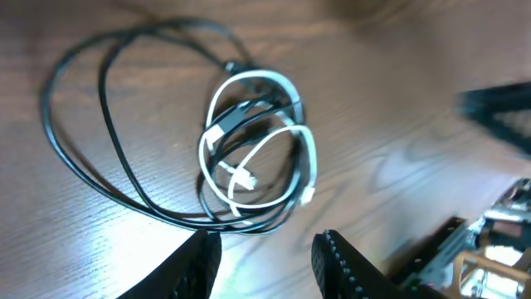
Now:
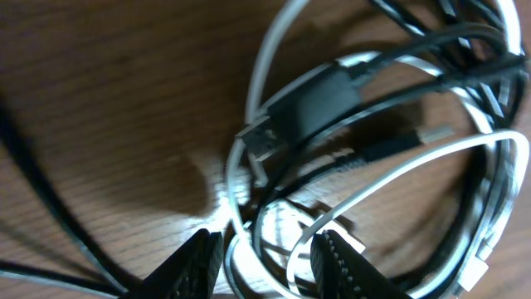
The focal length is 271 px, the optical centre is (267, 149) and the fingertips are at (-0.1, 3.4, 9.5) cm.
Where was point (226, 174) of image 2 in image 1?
[199, 149]
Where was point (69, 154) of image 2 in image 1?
[134, 145]
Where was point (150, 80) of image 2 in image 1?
[169, 113]
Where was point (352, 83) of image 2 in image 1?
[242, 112]
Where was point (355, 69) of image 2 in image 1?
[243, 107]
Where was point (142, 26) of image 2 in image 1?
[167, 94]
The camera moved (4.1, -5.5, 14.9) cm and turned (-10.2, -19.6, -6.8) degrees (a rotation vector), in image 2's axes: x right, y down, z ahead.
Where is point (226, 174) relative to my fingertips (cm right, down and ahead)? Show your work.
Same point in image 1: (199, 149)
Lens distortion: small
Without the rotation = (199, 149) rotated by (10.2, 19.6, 6.8) degrees = (296, 98)
Disparity in y = 98 - 174 = -76 px
Pixels from centre = 98 - 149 = -51 px
Depth = (focal length * move down - pixels from centre * move ahead) / disparity = (271 * (-5.5) - (-51) * 14.9) / (-76) = (-1490.5 - (-759.9)) / (-76) = -730.6 / (-76) = 9.6 cm
Right of the camera = (x - centre x) * depth / focal length = (226 - 267) * 9.6 / 271 = -1.5 cm
Down from the camera = (y - centre y) * depth / focal length = (174 - 149) * 9.6 / 271 = 0.9 cm
From the fingertips = (right, down, depth) - fingertips = (-1.5, 0.9, 9.6) - (-0.1, 3.4, 9.5) = (-1.4, -2.5, 0.1) cm
Is that point where the fingertips would close? no
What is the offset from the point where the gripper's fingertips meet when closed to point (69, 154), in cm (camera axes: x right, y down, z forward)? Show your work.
Same point in image 1: (134, 145)
Lens distortion: small
Without the rotation = (134, 145) rotated by (10.2, 19.6, 6.8) degrees = (238, 89)
Disparity in x = 238 - 69 = 169 px
Pixels from centre = 238 - 267 = -29 px
Depth = (focal length * move right - pixels from centre * move ahead) / disparity = (271 * 4.1 - (-29) * 14.9) / 169 = (1111.1 - (-432.1)) / 169 = 1543.2 / 169 = 9.1 cm
Right of the camera = (x - centre x) * depth / focal length = (69 - 267) * 9.1 / 271 = -6.6 cm
Down from the camera = (y - centre y) * depth / focal length = (154 - 149) * 9.1 / 271 = 0.2 cm
From the fingertips = (right, down, depth) - fingertips = (-6.6, 0.2, 9.1) - (-0.1, 3.4, 9.5) = (-6.5, -3.2, -0.4) cm
Is that point where the fingertips would close? no
